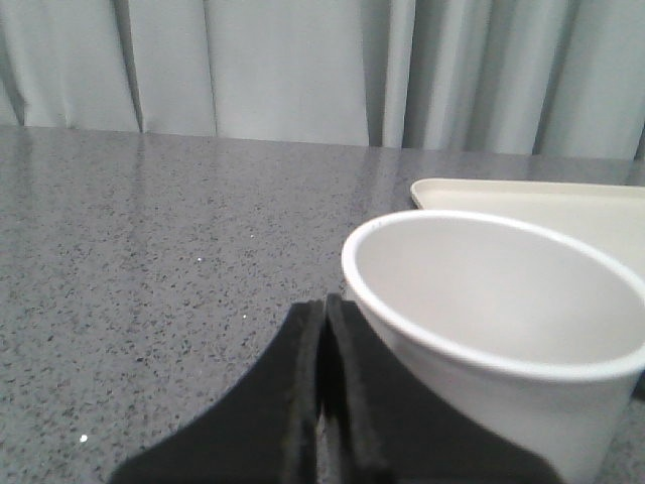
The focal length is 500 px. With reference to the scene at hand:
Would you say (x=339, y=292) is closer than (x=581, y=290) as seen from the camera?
No

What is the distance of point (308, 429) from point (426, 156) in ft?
1.794

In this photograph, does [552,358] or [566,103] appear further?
[566,103]

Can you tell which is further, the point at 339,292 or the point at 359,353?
the point at 339,292

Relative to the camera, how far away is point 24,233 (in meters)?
0.337

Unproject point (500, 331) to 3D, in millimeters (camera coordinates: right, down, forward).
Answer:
(72, 44, 203)

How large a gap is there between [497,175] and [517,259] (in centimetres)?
36.4

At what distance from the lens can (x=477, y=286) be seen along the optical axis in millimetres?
202

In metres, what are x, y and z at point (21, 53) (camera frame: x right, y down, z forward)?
(-0.327, -0.182, 0.543)

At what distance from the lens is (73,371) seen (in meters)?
0.222

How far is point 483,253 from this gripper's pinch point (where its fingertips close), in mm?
106

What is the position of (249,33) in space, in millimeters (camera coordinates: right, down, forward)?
(-81, -206, 548)

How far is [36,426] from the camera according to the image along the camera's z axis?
0.193 meters

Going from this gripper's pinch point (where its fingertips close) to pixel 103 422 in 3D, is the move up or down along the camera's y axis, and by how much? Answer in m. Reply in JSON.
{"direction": "down", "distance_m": 0.046}

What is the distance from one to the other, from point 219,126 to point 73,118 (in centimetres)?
16.3

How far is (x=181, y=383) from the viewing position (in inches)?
8.65

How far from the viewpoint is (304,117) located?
59.2cm

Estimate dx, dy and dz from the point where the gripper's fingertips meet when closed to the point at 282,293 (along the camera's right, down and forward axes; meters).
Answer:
(-0.024, 0.009, 0.174)

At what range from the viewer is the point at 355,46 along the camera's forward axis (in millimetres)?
560

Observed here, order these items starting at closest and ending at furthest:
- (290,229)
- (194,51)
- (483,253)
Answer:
(483,253) < (290,229) < (194,51)

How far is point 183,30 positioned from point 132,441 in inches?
18.09

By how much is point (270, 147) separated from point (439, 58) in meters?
0.223

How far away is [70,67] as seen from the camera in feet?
1.795

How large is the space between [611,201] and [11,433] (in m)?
0.497

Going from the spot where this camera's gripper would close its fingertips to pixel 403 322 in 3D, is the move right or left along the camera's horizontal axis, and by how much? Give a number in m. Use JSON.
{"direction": "right", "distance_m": 0.021}

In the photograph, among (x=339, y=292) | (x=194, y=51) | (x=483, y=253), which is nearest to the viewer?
(x=483, y=253)

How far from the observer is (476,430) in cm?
6.3
